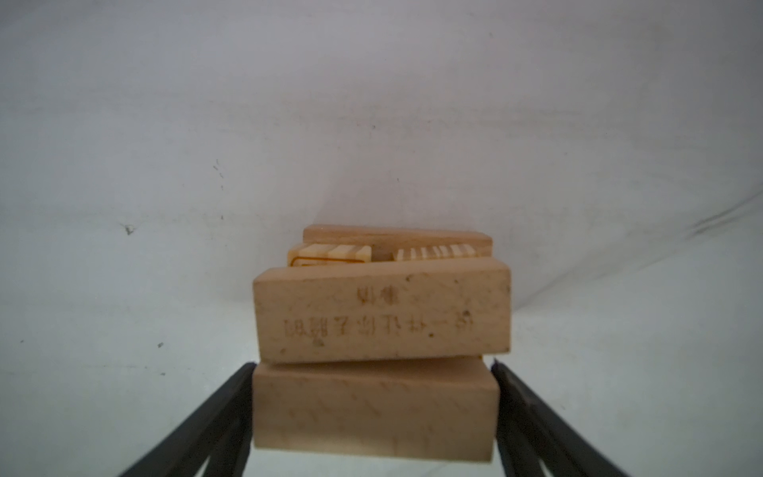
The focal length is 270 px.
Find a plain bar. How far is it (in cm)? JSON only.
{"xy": [374, 408], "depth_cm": 8.2}
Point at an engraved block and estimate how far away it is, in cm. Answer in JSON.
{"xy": [382, 313], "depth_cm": 7.9}
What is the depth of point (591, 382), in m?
0.126
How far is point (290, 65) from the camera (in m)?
0.112
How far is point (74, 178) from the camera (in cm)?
11.9
